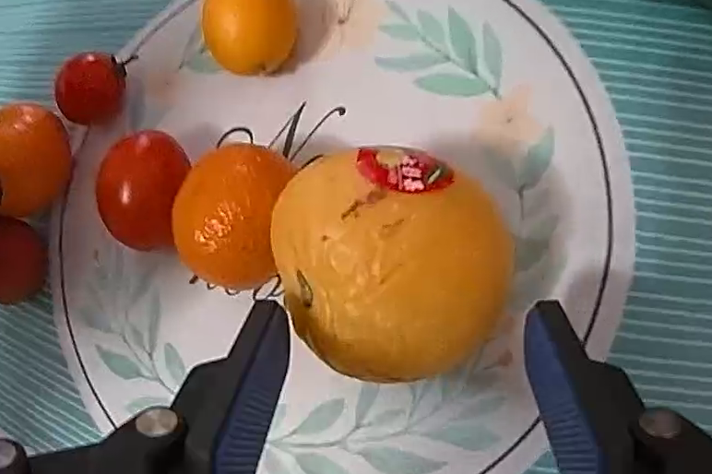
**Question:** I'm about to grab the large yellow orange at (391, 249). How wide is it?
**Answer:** 4.9 cm

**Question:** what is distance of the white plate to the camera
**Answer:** 17.3 cm

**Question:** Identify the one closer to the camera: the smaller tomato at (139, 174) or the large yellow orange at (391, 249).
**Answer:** The large yellow orange

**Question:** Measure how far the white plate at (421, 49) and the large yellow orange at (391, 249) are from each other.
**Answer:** 8.7 cm

